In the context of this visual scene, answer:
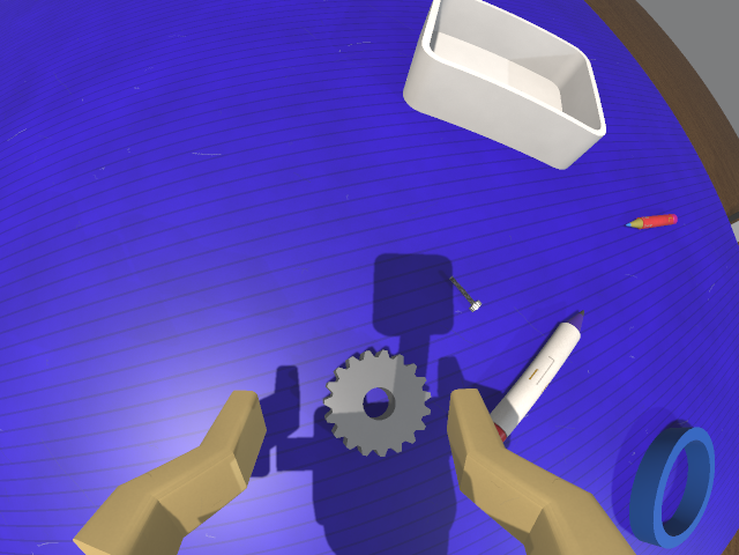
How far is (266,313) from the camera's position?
176 mm

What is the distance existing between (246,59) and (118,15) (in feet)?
0.556

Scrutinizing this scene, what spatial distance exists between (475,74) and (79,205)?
25.5 cm

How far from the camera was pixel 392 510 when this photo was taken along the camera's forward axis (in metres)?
0.158

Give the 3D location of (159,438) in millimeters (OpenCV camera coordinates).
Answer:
(-104, 80, 147)

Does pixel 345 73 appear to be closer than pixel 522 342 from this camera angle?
No

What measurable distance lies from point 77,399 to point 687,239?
495 mm

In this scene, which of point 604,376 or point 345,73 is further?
point 345,73

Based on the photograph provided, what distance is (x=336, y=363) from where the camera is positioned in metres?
0.175

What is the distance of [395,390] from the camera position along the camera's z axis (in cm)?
16.3

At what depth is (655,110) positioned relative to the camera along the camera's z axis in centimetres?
32.2

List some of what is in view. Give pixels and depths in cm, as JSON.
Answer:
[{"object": "gear", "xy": [396, 412], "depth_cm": 16.0}, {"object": "pen", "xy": [654, 221], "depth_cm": 24.1}, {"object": "bolt", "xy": [467, 295], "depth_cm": 19.3}, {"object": "tray", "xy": [513, 64], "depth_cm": 27.0}, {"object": "marker", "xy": [536, 377], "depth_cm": 17.7}]

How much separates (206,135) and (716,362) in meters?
0.468

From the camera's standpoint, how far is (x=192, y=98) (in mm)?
205

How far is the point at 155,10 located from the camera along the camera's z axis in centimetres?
22.7

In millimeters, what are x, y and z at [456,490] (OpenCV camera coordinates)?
(46, 112, 166)

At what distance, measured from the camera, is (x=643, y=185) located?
266mm

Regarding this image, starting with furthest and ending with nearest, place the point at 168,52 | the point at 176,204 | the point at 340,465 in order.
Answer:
the point at 168,52
the point at 176,204
the point at 340,465
